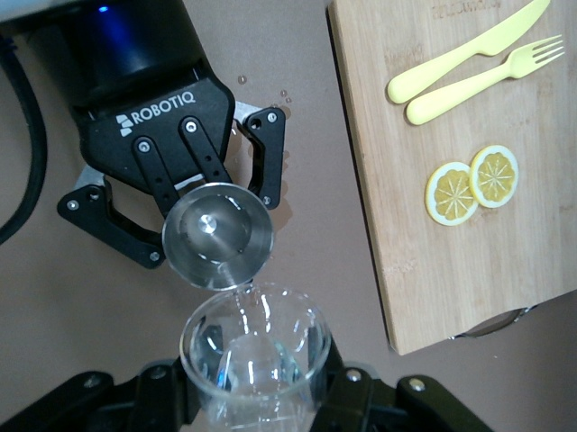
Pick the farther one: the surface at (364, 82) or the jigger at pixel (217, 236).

The surface at (364, 82).

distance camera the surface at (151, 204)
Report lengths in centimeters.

It's 28.3 cm away.

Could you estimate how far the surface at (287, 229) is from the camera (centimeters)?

31.2 cm from the camera.

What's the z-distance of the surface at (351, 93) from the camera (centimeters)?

About 28.6 cm.

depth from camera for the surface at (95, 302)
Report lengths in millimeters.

286 mm, roughly.

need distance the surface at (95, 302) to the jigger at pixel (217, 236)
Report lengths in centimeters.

Around 20.1 cm, point to point.

